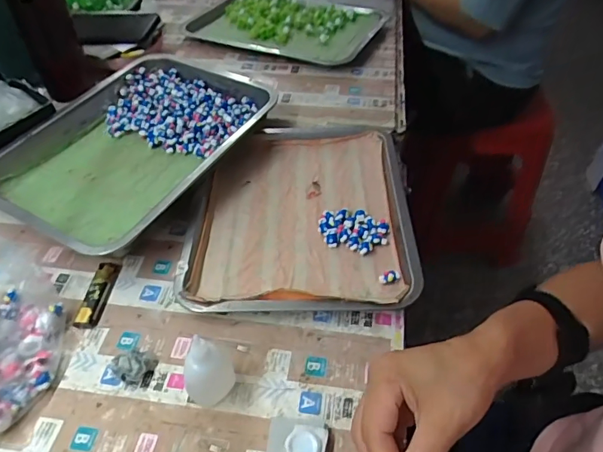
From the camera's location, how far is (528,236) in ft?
4.498

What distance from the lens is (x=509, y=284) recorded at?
45.93 inches

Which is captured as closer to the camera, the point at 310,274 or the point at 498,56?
the point at 310,274

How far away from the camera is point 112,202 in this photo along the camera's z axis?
0.581 metres

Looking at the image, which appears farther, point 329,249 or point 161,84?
point 161,84

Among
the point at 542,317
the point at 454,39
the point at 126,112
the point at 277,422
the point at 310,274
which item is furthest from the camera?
the point at 454,39

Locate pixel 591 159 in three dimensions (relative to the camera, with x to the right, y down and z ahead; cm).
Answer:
(92.2, -21.0, 147.5)

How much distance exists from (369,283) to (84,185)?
388mm

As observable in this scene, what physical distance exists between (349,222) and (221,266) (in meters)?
0.159

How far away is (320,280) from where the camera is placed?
0.507 metres

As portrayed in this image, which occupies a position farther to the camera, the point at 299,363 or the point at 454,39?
the point at 454,39

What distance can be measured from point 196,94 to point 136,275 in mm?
282

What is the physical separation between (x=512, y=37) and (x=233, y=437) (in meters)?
0.875

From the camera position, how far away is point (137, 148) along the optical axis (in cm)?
63.6

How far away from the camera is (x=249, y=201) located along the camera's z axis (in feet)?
1.965

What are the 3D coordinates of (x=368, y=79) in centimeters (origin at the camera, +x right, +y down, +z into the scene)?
(10.5, -23.0, 72.8)

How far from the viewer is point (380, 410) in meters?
0.301

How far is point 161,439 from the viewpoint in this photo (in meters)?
0.401

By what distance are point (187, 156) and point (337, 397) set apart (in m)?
0.369

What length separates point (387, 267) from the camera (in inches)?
20.30

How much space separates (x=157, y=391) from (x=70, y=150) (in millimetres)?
387

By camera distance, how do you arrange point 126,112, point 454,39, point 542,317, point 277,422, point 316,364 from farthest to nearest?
point 454,39 > point 126,112 > point 316,364 > point 277,422 > point 542,317

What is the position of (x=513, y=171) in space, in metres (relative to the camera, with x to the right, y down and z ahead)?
(0.575, -0.147, 1.258)
